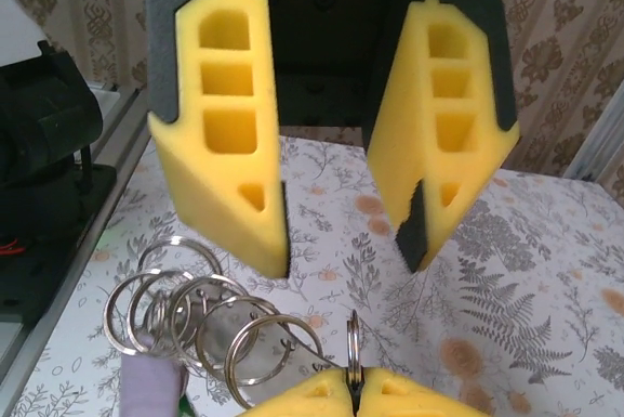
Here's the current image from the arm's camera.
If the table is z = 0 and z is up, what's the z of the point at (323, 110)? 225 mm
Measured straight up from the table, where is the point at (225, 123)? 244 mm
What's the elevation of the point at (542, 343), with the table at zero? 0 mm
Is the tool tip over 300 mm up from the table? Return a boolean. False
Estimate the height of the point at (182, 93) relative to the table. 249 mm
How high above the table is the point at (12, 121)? 130 mm
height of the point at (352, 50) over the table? 248 mm
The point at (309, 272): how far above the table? 0 mm
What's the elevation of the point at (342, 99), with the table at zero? 230 mm
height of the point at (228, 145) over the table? 239 mm
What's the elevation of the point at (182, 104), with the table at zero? 247 mm
